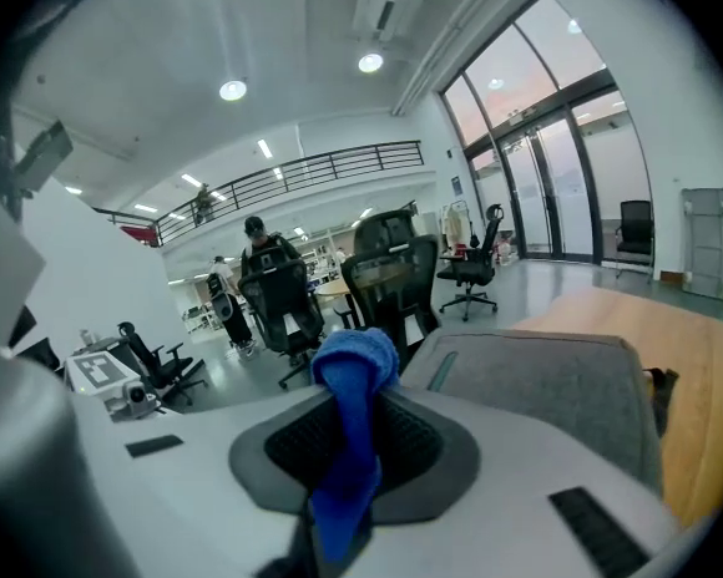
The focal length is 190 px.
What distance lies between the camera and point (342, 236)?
4.81m

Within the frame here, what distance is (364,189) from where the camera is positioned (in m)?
4.47

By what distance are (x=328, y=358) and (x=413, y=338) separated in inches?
37.70

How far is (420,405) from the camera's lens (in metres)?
0.08

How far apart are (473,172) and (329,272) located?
4.34 meters

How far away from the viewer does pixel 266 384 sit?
173.5 cm

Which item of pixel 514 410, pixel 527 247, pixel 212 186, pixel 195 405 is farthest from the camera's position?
pixel 212 186

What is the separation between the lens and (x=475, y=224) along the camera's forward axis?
4.03m

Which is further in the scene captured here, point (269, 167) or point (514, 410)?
point (269, 167)

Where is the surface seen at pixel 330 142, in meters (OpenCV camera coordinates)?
(-0.759, -3.788, 4.112)

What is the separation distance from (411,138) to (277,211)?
4.25m

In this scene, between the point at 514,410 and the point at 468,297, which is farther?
the point at 468,297

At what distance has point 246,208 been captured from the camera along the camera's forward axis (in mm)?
3985

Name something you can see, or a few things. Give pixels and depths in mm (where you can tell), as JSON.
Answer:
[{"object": "cloth", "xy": [350, 378], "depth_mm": 92}, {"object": "backpack", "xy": [540, 388]}]

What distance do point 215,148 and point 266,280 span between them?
200.91 inches

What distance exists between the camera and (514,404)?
0.10m

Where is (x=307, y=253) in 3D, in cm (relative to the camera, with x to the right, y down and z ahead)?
(-143.0, -94.5, 481.0)

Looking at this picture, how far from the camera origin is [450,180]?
4134mm
